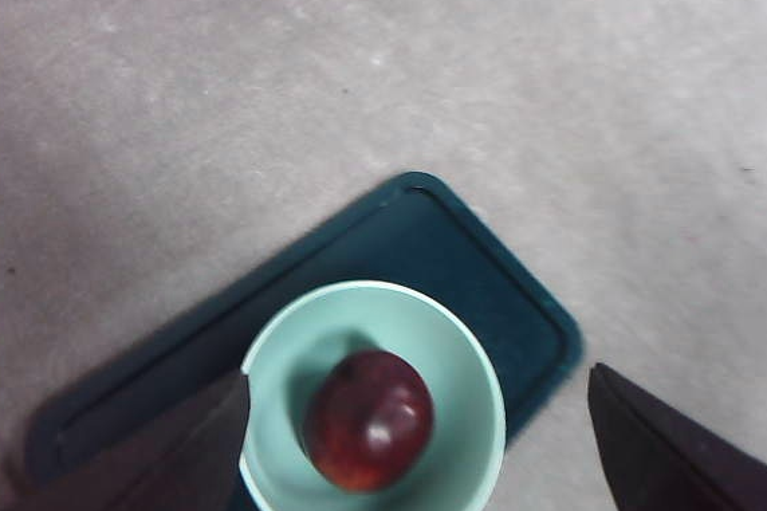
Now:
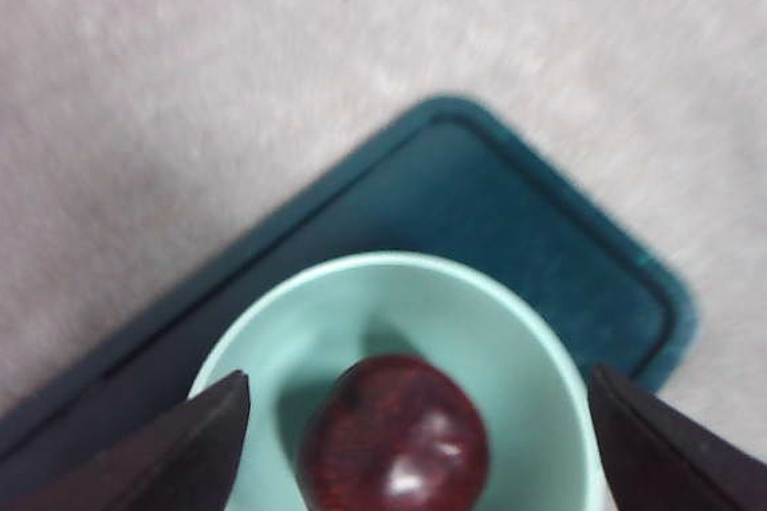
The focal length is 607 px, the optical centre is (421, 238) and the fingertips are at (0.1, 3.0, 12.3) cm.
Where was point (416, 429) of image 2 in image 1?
[389, 394]
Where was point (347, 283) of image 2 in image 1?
[341, 301]
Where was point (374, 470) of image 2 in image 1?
[361, 418]
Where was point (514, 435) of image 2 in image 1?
[450, 413]
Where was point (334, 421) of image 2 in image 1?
[335, 386]
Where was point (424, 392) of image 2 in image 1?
[394, 372]
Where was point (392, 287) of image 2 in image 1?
[373, 305]
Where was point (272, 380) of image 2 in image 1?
[285, 366]
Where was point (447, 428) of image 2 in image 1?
[408, 395]
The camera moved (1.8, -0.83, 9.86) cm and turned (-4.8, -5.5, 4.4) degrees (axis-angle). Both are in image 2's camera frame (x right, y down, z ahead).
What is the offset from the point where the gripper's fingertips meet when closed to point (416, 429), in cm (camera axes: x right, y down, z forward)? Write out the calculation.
Same point in image 1: (389, 394)
Lens distortion: small
With the camera's turn undone = (389, 394) rotated by (4.8, 5.5, -4.4) degrees = (457, 341)
Disparity in y = 341 − 429 = -88 px
Pixels from centre = 341 − 238 = 103 px
Depth = (focal length × move down − pixels from centre × move ahead) ÷ disparity = (607 × (-0.83) − 103 × 9.86) ÷ (-88) = (-503.81 − 1015.58) ÷ (-88) = -1519.39 ÷ (-88) = 17.3 cm
Right of the camera = (x − centre x) × depth ÷ focal length = (416 − 421) × 17.3 ÷ 607 = -0.1 cm
Down from the camera = (y − centre y) × depth ÷ focal length = (429 − 238) × 17.3 ÷ 607 = 5.4 cm
Offset = (right, down, depth) − fingertips = (-0.1, 5.4, 17.3) − (0.1, 3.0, 12.3) = (-0.2, 2.4, 5.0) cm
Between the fingers? no
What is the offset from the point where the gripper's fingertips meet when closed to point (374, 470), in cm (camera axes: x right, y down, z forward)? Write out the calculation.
Same point in image 1: (361, 418)
Lens distortion: small
With the camera's turn undone = (361, 418) rotated by (4.8, 5.5, -4.4) degrees = (432, 365)
Disparity in y = 365 − 470 = -105 px
Pixels from centre = 365 − 238 = 127 px
Depth = (focal length × move down − pixels from centre × move ahead) ÷ disparity = (607 × (-0.83) − 127 × 9.86) ÷ (-105) = (-503.81 − 1252.22) ÷ (-105) = -1756.03 ÷ (-105) = 16.7 cm
Right of the camera = (x − centre x) × depth ÷ focal length = (374 − 421) × 16.7 ÷ 607 = -1.3 cm
Down from the camera = (y − centre y) × depth ÷ focal length = (470 − 238) × 16.7 ÷ 607 = 6.4 cm
Offset = (right, down, depth) − fingertips = (-1.3, 6.4, 16.7) − (0.1, 3.0, 12.3) = (-1.4, 3.4, 4.4) cm
Between the fingers? no
